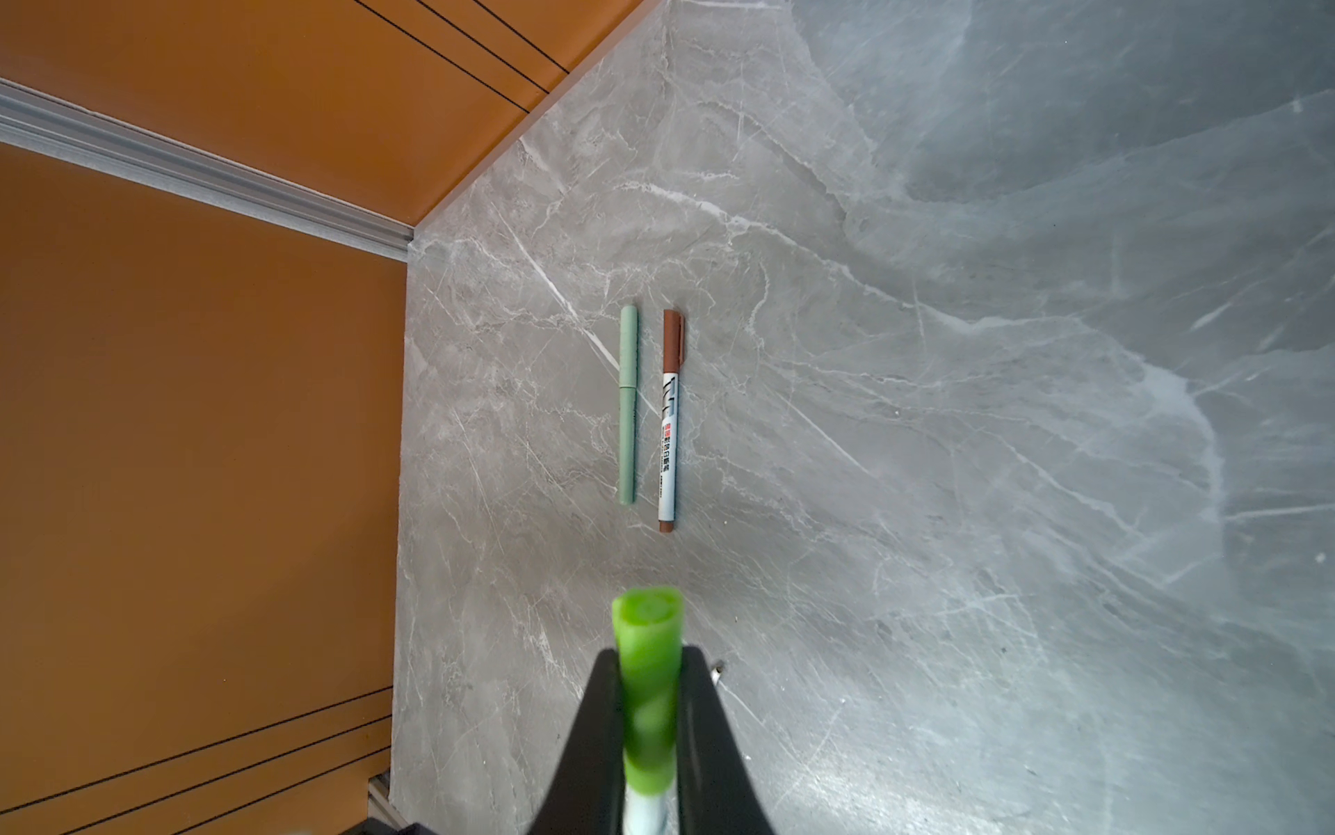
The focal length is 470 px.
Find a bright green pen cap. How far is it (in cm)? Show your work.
Pixel: (646, 610)
Endpoints: (648, 589), (648, 794)
Apparent span = 794 - 589 = 205 px
Actual span: about 3.8 cm
Distance = focal length * actual span / apparent span = 470 * 3.8 / 205 = 8.7 cm
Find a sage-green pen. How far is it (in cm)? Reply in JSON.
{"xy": [628, 311], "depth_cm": 34.9}
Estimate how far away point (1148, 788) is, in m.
0.165
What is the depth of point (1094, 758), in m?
0.175
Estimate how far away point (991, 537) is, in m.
0.200
